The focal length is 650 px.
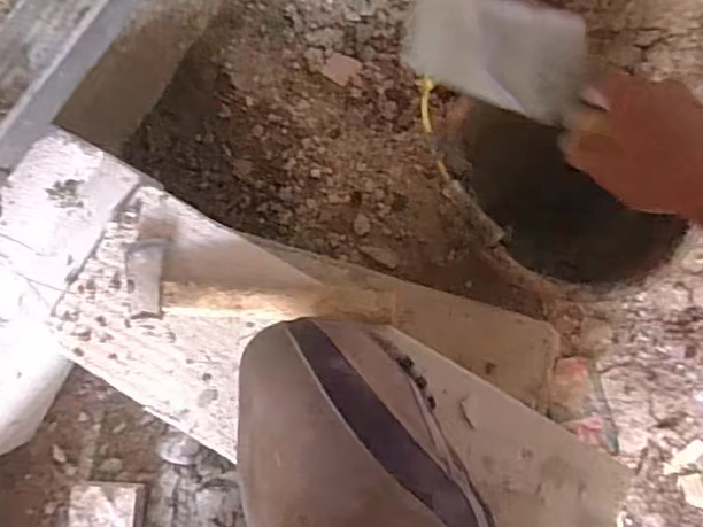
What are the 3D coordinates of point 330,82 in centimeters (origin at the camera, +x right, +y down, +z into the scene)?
(-3.1, -25.6, 90.7)

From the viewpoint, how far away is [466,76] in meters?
0.522

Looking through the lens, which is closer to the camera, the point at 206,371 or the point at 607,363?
the point at 206,371

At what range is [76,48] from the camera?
52.6cm

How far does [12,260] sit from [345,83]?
0.497 m

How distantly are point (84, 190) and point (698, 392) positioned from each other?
2.447 feet

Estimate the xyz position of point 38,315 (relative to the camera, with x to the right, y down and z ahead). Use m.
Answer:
(-0.317, 0.051, 0.661)

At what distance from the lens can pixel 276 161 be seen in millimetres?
872

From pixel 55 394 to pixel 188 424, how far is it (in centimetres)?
22.4

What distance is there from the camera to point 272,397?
1.685 ft

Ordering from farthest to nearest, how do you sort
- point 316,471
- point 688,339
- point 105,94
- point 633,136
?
point 688,339
point 105,94
point 316,471
point 633,136

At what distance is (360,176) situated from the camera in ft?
2.900

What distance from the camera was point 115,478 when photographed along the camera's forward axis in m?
0.785

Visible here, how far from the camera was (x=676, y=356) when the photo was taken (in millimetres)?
824

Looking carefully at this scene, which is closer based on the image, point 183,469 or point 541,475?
point 541,475

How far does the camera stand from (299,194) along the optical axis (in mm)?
865

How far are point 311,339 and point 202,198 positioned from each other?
1.280ft

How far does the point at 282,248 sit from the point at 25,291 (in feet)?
0.918

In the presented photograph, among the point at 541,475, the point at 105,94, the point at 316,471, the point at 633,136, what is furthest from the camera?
the point at 105,94

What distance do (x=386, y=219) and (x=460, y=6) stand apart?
1.344 feet

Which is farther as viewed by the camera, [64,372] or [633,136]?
[64,372]

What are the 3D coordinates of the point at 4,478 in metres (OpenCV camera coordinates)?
(-0.407, 0.250, 0.771)

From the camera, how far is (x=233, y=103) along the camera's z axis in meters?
0.874
